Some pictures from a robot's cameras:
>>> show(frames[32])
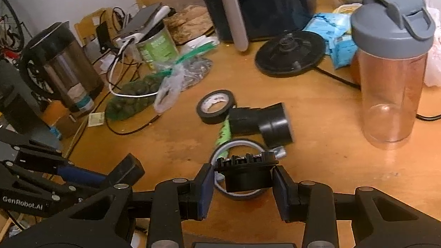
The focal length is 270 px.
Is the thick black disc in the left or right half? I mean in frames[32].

Right

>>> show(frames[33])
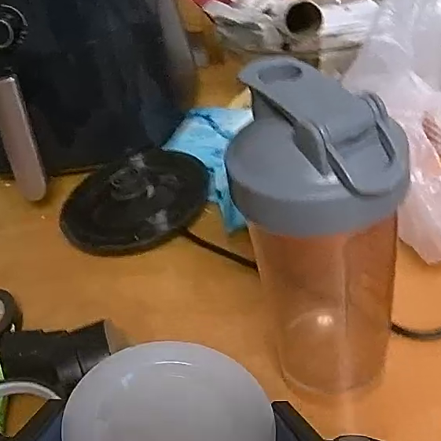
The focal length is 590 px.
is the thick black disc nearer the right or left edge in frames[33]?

Left

